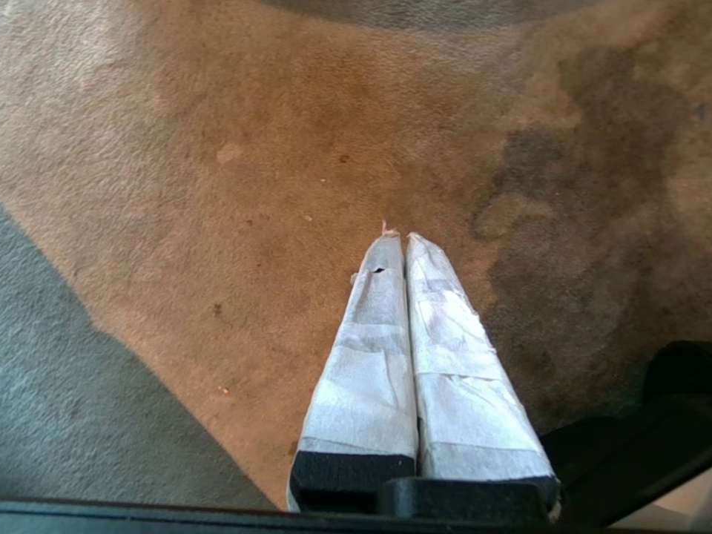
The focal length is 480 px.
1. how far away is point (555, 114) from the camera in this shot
approximately 49.9 cm
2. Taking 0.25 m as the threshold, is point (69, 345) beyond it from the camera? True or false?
true
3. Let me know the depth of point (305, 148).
approximately 51.3 cm
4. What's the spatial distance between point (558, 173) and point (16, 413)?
approximately 68.5 cm
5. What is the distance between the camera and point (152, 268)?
approximately 53.6 cm
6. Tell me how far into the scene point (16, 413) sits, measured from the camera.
approximately 57.1 cm
